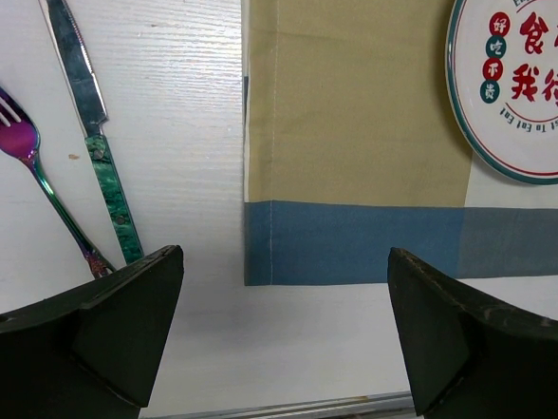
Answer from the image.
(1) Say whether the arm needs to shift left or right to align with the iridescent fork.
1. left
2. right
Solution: 1. left
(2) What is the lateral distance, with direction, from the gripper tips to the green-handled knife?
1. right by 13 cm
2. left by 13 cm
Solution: 2. left by 13 cm
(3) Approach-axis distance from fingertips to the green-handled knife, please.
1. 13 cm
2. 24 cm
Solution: 1. 13 cm
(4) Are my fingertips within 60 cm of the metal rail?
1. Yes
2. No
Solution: 1. Yes
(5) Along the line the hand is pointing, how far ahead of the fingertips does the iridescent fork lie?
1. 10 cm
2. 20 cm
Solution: 1. 10 cm
